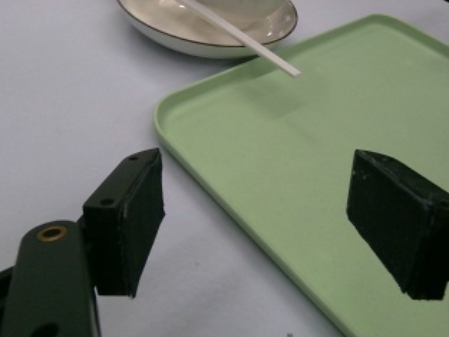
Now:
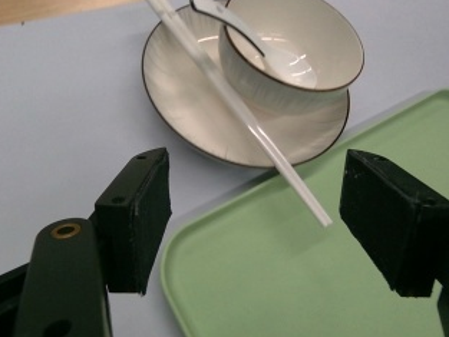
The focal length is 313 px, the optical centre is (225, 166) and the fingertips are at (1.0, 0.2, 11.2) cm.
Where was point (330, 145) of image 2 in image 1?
[288, 31]
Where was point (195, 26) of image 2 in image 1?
out of view
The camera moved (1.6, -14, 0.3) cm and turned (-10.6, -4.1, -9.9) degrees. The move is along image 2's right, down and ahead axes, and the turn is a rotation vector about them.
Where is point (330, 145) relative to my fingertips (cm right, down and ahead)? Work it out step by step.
In image 1: (288, 31)
Lens distortion: small
Corrected for the turn = (288, 31) rotated by (10.6, 4.1, 9.9) degrees = (350, -31)
Shift in y = -31 - 145 = -176 px
Pixels from centre = -31 - 166 = -197 px
Depth = (focal length * move down - pixels from centre * move ahead) / shift = (313 * (-14) - (-197) * 0.3) / (-176) = (-4382 - (-59.1)) / (-176) = -4322.9 / (-176) = 24.6 cm
Right of the camera = (x - centre x) * depth / focal length = (330 - 225) * 24.6 / 313 = 8.3 cm
Down from the camera = (y - centre y) * depth / focal length = (145 - 166) * 24.6 / 313 = -1.7 cm
From the fingertips = (right, down, depth) - fingertips = (8.3, -1.7, 24.6) - (1.0, 0.2, 11.2) = (7.3, -1.9, 13.4) cm
Between the fingers? no
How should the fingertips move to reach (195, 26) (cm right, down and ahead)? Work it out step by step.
In image 1: out of view, so can't triangulate
Depth by eye ≈ 29.1 cm
Right of the camera = (x - centre x) * depth / focal length = (195 - 225) * 29.1 / 313 = -2.8 cm
Down from the camera = (y - centre y) * depth / focal length = (26 - 166) * 29.1 / 313 = -13.0 cm
From the fingertips = (right, down, depth) - fingertips = (-2.8, -13.0, 29.1) - (1.0, 0.2, 11.2) = (-3.8, -13.2, 17.9) cm
Between the fingers? no
